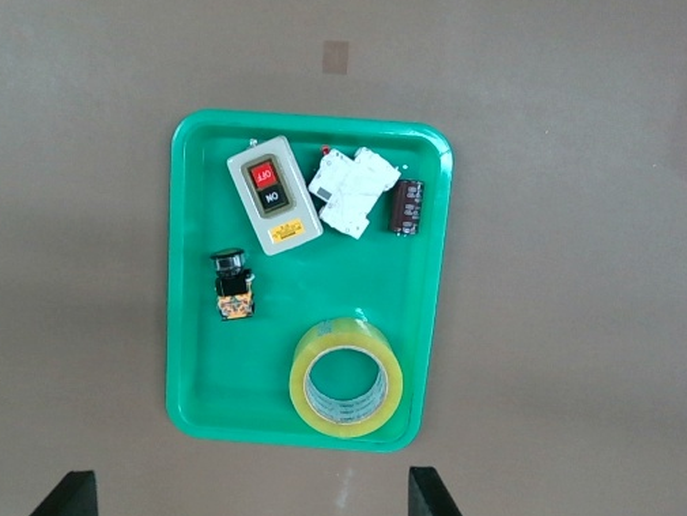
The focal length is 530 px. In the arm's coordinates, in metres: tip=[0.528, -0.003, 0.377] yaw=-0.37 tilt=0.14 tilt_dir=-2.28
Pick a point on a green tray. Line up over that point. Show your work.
Green tray: pixel (227, 368)
Spot straight below the gripper: (296, 256)
Error right in the image ≈ -0.075 m
Error up in the image ≈ -0.119 m
Image right, in the arm's axes = (cos(yaw), sin(yaw)) = (cos(-0.37), sin(-0.37)) = (0.932, -0.362)
Image up, in the arm's axes = (-sin(yaw), cos(yaw)) = (0.362, 0.932)
Move = error right × image right + error up × image up = -0.075 × (0.932, -0.362) + (-0.119) × (0.362, 0.932) = (-0.113, -0.084) m
New position = tip + move = (0.528, -0.003) + (-0.113, -0.084) = (0.415, -0.087) m
Distance to move = √((-0.113)² + (-0.084)²) = 0.141 m
Lined up before the move (within 0.02 m)? 0.141 ≥ 0.02, so no
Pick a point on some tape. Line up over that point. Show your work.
Tape: pixel (353, 417)
Spot straight below the gripper: (296, 256)
Error right in the image ≈ 0.056 m
Error up in the image ≈ -0.155 m
Image right, in the arm's axes = (cos(yaw), sin(yaw)) = (cos(-0.37), sin(-0.37)) = (0.932, -0.362)
Image up, in the arm's axes = (-sin(yaw), cos(yaw)) = (0.362, 0.932)
Move = error right × image right + error up × image up = 0.056 × (0.932, -0.362) + (-0.155) × (0.362, 0.932) = (-0.004, -0.165) m
New position = tip + move = (0.528, -0.003) + (-0.004, -0.165) = (0.524, -0.168) m
Distance to move = √((-0.004)² + (-0.165)²) = 0.165 m
Lined up before the move (within 0.02 m)? 0.165 ≥ 0.02, so no
